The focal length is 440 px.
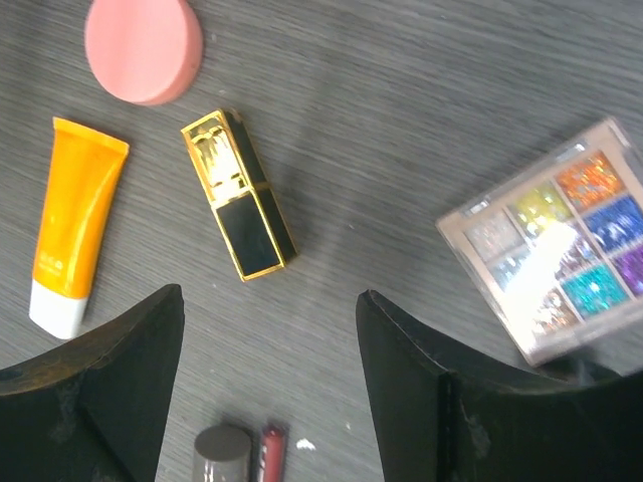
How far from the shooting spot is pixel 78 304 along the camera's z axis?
22.8 centimetres

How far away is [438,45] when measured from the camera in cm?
18.1

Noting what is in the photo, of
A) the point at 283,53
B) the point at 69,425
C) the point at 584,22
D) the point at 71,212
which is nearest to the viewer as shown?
the point at 69,425

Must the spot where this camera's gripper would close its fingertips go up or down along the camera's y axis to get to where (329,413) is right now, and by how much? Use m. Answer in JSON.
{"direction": "down", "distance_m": 0.068}

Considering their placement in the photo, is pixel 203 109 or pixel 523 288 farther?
pixel 203 109

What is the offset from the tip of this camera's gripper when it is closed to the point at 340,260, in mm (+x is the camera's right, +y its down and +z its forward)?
(27, -11, 58)

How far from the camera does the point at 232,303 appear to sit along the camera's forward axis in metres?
0.223

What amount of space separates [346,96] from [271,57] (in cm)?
3.9

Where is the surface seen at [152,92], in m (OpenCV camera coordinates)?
(-0.078, -0.068, 0.193)

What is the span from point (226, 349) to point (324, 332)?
0.055 m

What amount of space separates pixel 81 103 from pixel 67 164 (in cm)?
3.4

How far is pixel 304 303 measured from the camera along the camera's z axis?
0.702 ft

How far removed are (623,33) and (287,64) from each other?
12.6 centimetres

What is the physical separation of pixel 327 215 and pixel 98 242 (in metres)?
0.126

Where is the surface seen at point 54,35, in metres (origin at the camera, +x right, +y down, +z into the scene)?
(-0.141, -0.109, 0.215)

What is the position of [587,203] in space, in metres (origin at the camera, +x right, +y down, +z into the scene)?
(0.100, -0.014, 0.176)

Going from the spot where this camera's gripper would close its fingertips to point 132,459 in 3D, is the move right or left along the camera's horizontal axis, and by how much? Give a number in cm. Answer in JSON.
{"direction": "left", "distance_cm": 2.4}

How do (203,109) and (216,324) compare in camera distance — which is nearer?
(203,109)

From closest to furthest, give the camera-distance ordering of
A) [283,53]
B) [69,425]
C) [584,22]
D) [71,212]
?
[69,425]
[584,22]
[283,53]
[71,212]

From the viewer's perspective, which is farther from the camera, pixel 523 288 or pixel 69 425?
pixel 523 288

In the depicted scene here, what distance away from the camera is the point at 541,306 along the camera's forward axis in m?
0.185

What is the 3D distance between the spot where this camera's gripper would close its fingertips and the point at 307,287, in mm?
65

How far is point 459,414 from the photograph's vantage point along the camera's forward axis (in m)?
0.070

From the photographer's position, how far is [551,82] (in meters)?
0.175

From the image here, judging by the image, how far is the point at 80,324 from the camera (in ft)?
0.810

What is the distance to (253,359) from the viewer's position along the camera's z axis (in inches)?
8.90

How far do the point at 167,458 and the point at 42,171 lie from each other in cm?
18.5
